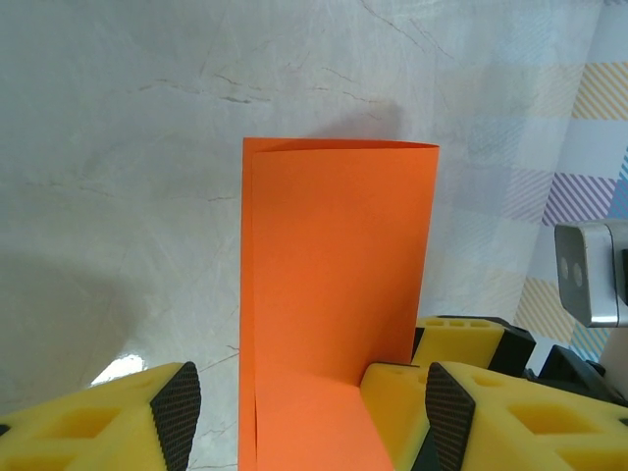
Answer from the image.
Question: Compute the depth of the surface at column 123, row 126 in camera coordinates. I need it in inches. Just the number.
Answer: 3.3

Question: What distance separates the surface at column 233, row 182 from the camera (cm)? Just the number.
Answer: 11.0

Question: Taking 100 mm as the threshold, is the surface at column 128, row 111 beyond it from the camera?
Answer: No

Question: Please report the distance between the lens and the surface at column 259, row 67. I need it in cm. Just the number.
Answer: 10.8

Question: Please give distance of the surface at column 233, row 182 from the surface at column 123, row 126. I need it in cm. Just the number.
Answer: 3.4

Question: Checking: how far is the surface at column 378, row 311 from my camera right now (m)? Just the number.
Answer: 0.161

